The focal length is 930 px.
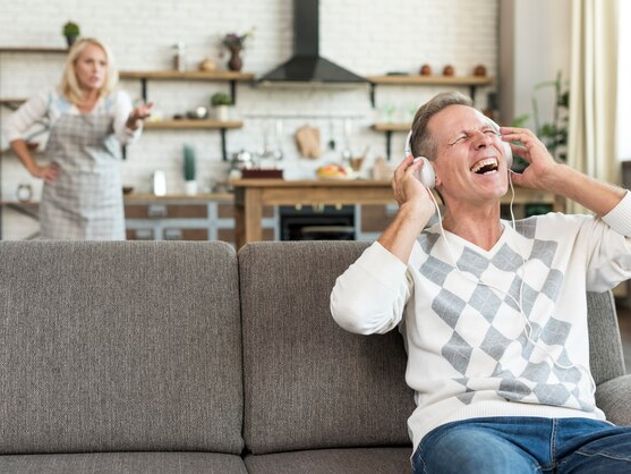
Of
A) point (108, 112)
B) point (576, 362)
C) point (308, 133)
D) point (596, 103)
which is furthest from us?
point (308, 133)

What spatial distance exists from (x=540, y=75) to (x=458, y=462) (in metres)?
6.72

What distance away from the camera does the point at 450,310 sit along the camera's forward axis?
1776 millimetres

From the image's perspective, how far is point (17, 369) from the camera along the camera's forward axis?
6.16 feet

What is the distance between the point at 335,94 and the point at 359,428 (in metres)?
6.38

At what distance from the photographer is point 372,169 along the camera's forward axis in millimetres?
8106

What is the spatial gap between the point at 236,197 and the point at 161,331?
3931mm

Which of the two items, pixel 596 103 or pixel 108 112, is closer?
pixel 108 112

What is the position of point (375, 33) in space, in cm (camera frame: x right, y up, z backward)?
(52, 177, -807)

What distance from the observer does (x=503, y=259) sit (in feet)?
6.16

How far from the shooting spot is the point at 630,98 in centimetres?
662

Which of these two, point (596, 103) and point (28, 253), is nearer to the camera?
point (28, 253)

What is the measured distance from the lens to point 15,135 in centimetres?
473

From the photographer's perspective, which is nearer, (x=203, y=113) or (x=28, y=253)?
(x=28, y=253)

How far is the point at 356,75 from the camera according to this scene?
24.8 feet

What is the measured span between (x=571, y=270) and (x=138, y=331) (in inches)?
35.1

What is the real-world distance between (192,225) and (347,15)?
2341mm

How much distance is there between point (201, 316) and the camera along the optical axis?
1955 mm

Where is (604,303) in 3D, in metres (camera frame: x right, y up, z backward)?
(0.63, -0.15, -2.03)

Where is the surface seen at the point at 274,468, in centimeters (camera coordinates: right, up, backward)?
(-8, -45, -181)

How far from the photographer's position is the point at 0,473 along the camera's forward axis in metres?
1.73

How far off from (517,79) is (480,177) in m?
6.20

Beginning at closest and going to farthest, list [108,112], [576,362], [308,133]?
[576,362]
[108,112]
[308,133]
